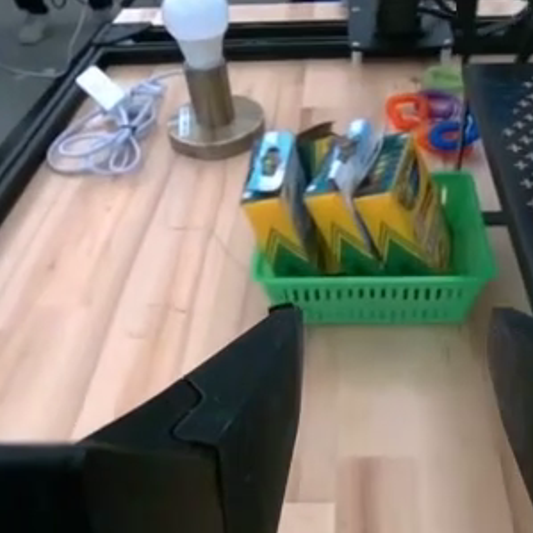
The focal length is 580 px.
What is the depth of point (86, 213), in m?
0.505
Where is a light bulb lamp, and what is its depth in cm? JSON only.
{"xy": [218, 127], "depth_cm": 56.5}
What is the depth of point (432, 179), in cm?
42.4
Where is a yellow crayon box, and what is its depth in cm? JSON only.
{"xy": [273, 205], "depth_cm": 35.0}
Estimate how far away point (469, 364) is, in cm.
37.5
